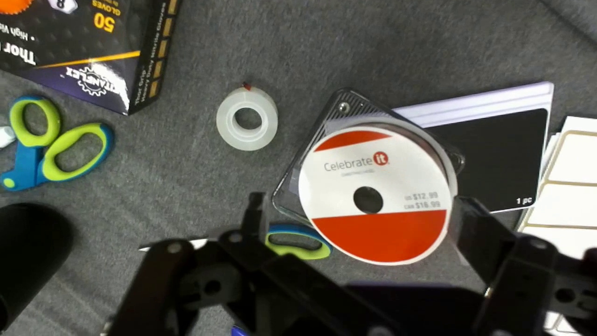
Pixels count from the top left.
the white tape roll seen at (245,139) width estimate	5.4cm.
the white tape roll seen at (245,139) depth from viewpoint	31.3cm.
